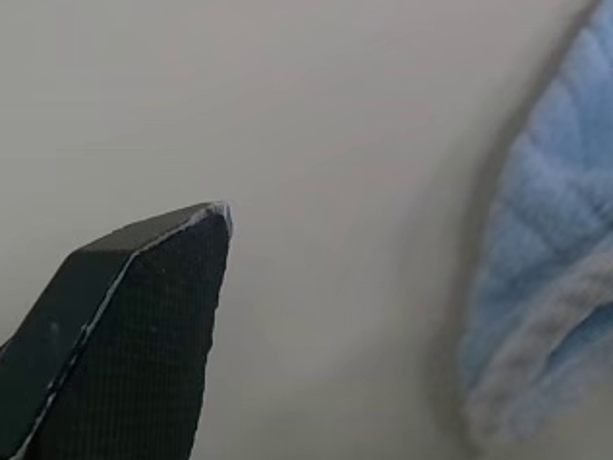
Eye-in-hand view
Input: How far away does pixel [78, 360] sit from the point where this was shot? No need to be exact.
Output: Around 7 centimeters
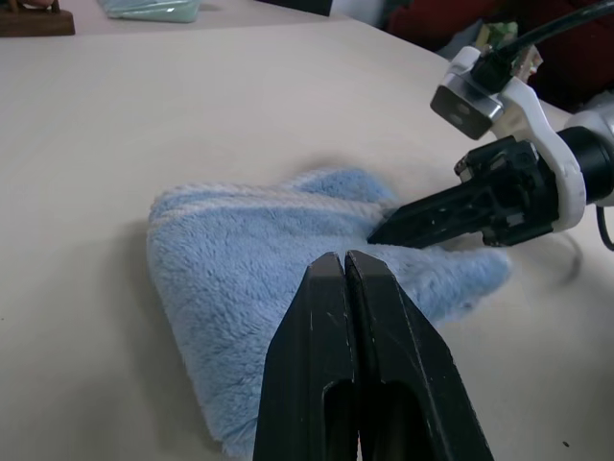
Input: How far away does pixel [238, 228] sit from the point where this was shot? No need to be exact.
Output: Around 17 centimeters
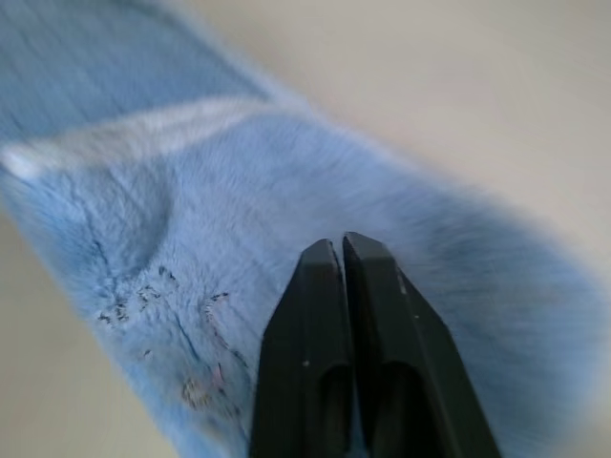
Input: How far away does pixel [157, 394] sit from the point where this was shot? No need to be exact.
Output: Around 9 centimeters
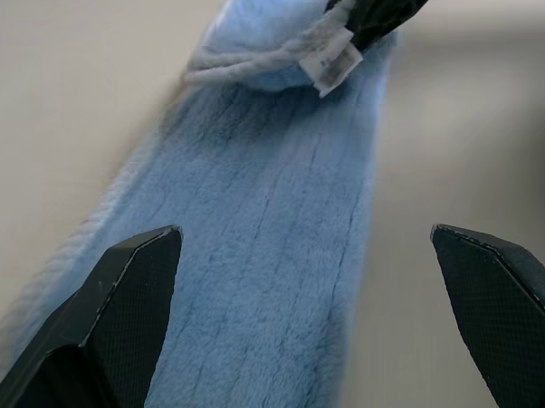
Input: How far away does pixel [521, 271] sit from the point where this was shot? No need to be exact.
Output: Around 7 centimeters
